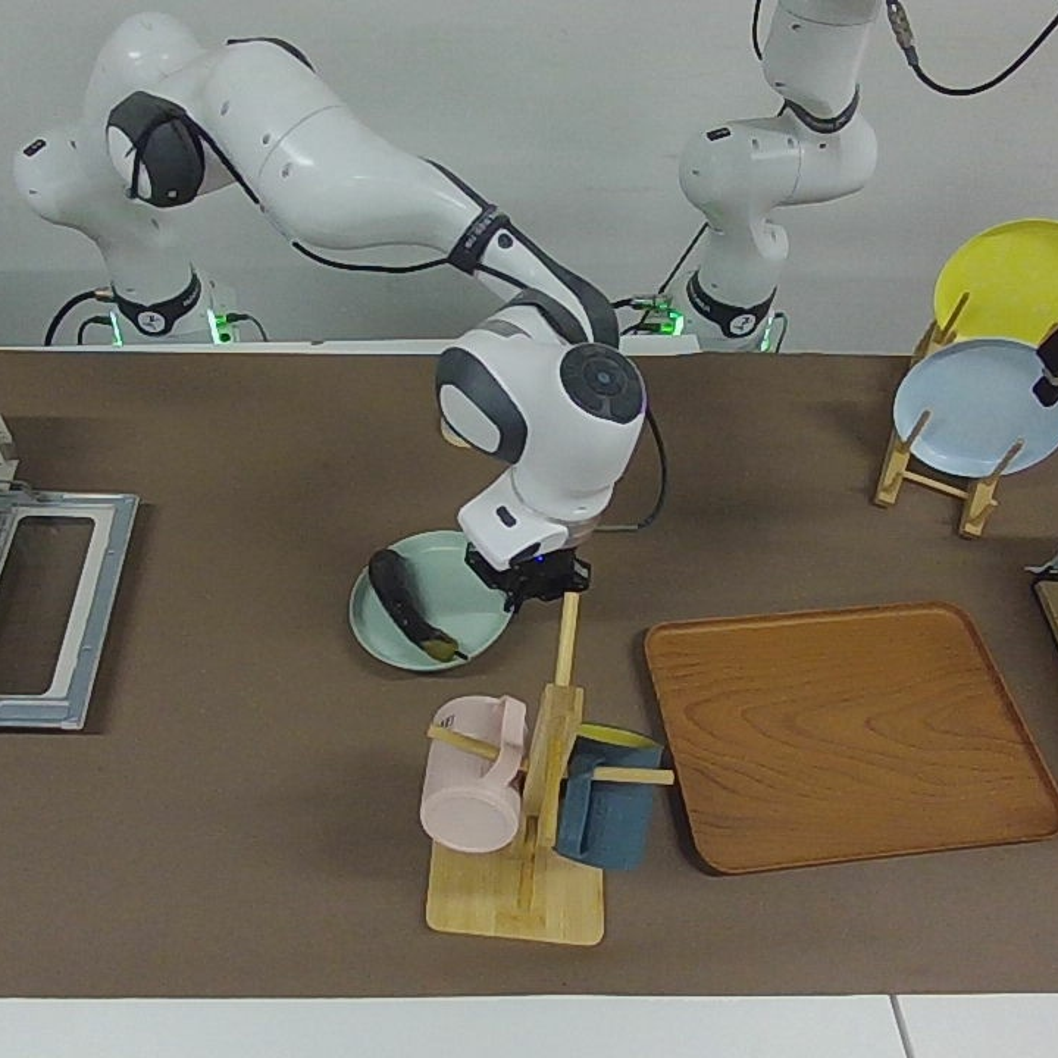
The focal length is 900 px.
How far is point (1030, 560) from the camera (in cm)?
106.9
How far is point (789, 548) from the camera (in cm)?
106.7
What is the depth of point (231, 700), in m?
0.944
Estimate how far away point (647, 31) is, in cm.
150.4
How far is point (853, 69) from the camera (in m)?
1.017
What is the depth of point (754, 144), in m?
1.098
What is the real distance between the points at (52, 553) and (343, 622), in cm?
35.1
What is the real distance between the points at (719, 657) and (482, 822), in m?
0.398
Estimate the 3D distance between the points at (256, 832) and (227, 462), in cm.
47.0
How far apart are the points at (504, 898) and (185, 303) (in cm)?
90.1
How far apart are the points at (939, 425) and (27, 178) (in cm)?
111.7
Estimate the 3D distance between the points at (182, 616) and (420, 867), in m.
0.380
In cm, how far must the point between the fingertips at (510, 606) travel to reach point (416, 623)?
10.3
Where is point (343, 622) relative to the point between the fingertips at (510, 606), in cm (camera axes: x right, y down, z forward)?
-18.3, 2.1, 3.3
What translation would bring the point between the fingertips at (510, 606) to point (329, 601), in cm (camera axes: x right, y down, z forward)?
-19.9, -0.1, 4.9
